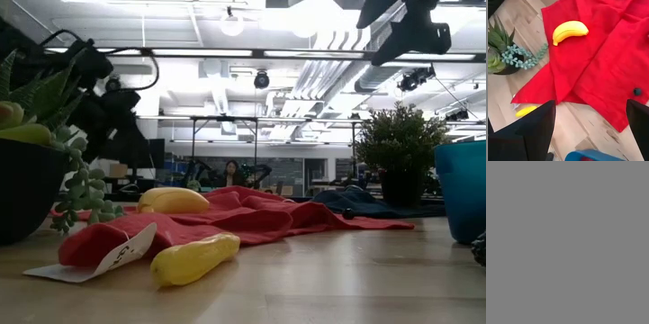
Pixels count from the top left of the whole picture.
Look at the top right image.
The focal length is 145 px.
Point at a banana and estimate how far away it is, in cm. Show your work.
Position in the image: (569, 31)
Endpoints: (552, 37), (584, 25)
Size in pixels = √((584 - 552)² + (37 - 25)²) = 34 px
Real size ≈ 8.4 cm
Depth = focal length · real size / size in pixels = 145 · 8.4 / 34 = 35.8 cm
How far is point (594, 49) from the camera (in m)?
0.322
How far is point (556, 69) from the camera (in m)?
0.354
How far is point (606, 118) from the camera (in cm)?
29.1
